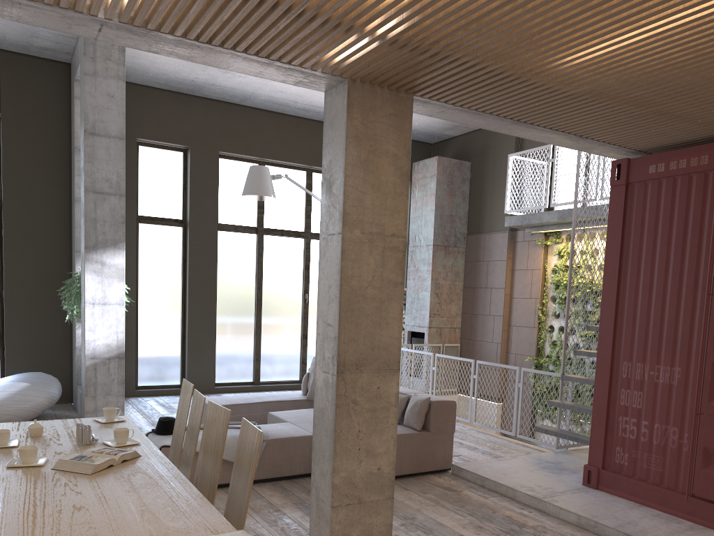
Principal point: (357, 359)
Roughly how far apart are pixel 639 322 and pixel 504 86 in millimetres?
2601

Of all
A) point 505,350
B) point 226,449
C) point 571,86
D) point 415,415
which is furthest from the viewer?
point 505,350

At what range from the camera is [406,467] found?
6.31 metres

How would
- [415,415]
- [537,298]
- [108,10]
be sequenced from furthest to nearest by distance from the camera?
[537,298], [415,415], [108,10]

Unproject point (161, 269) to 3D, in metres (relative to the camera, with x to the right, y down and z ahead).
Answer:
(-3.38, -1.58, 10.58)

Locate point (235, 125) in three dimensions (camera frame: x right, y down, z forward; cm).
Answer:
(-214, -411, 1075)

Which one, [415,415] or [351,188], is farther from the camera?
[415,415]

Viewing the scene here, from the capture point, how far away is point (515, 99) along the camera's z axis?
4.29m

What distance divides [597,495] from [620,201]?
8.93ft

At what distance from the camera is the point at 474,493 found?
19.4 ft

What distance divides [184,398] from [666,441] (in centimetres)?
405

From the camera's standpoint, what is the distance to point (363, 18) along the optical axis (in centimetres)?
316

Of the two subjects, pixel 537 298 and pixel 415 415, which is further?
pixel 537 298

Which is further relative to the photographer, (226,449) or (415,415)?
(415,415)

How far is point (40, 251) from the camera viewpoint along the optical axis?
9172mm

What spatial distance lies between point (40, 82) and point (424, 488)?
805cm

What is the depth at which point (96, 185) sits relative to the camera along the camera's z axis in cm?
792

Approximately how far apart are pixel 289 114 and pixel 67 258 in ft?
15.5

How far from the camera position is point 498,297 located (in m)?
11.2

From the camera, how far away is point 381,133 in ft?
13.6

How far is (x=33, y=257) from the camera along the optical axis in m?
9.14

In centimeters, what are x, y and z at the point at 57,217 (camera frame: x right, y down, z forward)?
(-452, -216, 924)

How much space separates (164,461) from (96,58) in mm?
6550
